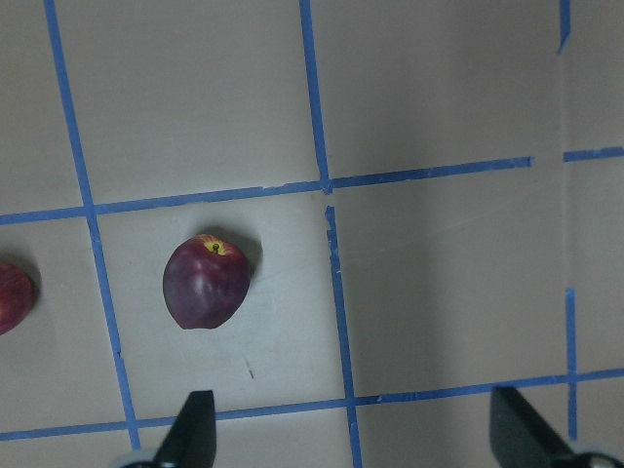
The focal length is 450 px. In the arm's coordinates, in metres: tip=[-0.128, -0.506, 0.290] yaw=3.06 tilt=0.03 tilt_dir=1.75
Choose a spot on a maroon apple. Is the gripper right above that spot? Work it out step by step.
Maroon apple: pixel (207, 277)
Where the gripper would land: (326, 249)
Error right in the image ≈ -0.106 m
Error up in the image ≈ -0.012 m
Image right, in the arm's axes = (cos(yaw), sin(yaw)) = (cos(3.06), sin(3.06)) = (-0.997, 0.082)
Image up, in the arm's axes = (-sin(yaw), cos(yaw)) = (-0.082, -0.997)
Move = error right × image right + error up × image up = -0.106 × (-0.997, 0.082) + (-0.012) × (-0.082, -0.997) = (0.107, 0.003) m
Goal = tip + move = (-0.128, -0.506) + (0.107, 0.003) = (-0.021, -0.503) m
Length of the move = √(0.107² + 0.003²) = 0.107 m
Lined up (within 0.02 m)? 0.107 ≥ 0.02, so no
